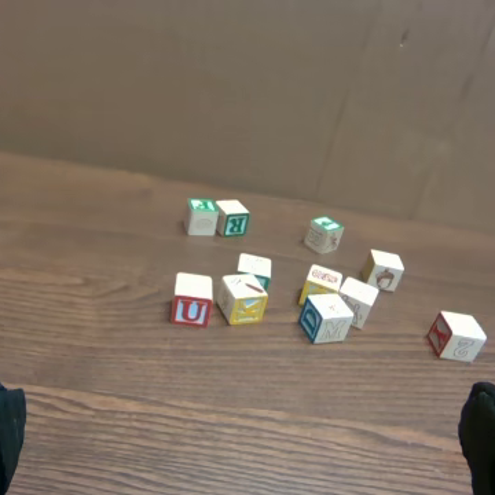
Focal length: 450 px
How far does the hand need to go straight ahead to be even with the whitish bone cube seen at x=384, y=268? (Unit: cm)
Ignoring sideways offset, the whitish bone cube seen at x=384, y=268 is ahead of the fingertips along the gripper's axis by 32.2 centimeters.

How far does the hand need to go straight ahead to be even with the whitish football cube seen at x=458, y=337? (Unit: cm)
Ignoring sideways offset, the whitish football cube seen at x=458, y=337 is ahead of the fingertips along the gripper's axis by 23.0 centimeters.

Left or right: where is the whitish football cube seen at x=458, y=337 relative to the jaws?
The lateral correction needed for the whitish football cube seen at x=458, y=337 is to the right.

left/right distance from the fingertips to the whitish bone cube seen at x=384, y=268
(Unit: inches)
Lining my fingers up with the whitish bone cube seen at x=384, y=268 takes a sideways move of 6.2 inches right.

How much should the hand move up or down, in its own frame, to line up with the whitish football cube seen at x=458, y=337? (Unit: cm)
The gripper's vertical error to the whitish football cube seen at x=458, y=337, expressed in its own frame, is 15.8 centimeters down.

